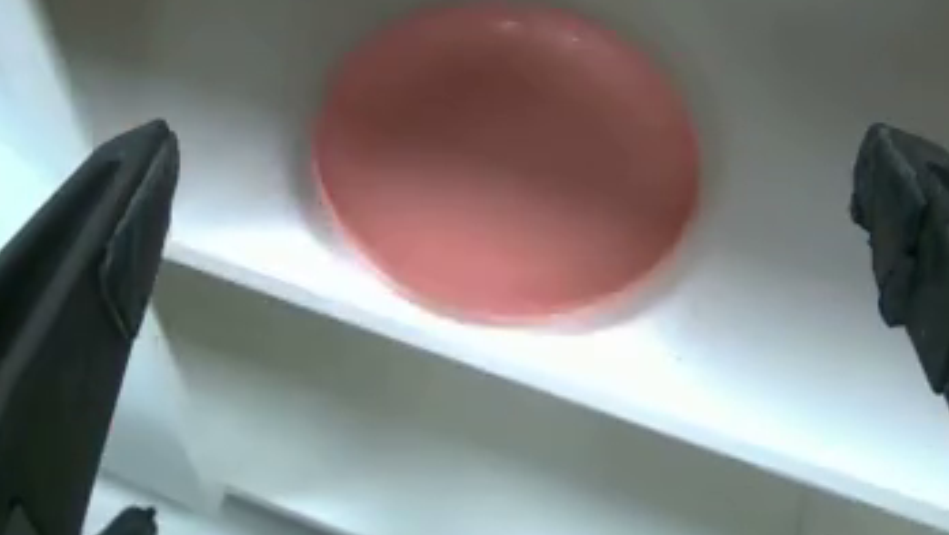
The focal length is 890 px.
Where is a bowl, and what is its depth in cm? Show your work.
Position in the image: (505, 159)
Edges: (312, 165), (699, 165)
Size in the image = 699 - 312 = 387 px
Actual size ≈ 15.9 cm
Distance = focal length · actual size / size in the image = 890 · 15.9 / 387 = 36.6 cm
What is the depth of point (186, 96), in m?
0.399
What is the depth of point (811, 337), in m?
0.340
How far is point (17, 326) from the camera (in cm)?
8.7
